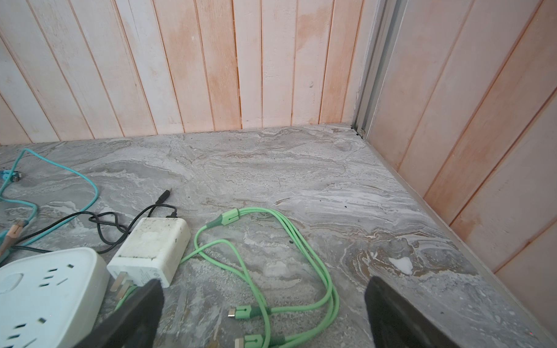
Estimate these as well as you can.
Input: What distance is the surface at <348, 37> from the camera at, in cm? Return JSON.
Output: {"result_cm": 42}
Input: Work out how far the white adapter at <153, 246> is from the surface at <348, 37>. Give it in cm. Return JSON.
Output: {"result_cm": 47}
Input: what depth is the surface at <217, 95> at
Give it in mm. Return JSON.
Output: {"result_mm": 442}
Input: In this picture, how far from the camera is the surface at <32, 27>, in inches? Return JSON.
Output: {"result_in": 13}
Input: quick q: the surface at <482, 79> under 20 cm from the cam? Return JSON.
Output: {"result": false}
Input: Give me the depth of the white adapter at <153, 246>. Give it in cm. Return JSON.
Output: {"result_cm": 19}
